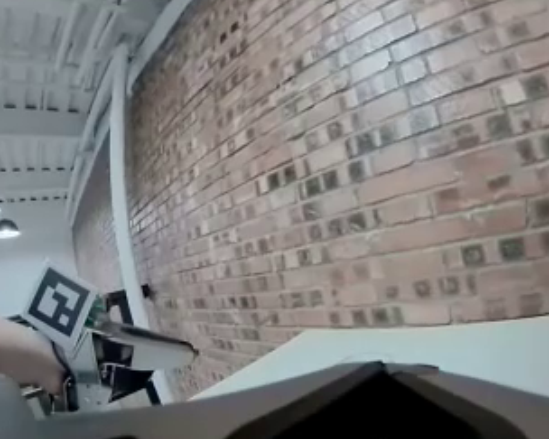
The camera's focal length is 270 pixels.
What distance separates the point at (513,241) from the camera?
0.371m
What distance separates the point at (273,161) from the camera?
0.843m
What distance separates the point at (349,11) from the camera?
0.620m
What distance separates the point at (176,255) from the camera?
1.421m
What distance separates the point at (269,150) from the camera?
0.853m
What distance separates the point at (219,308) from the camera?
1.153m
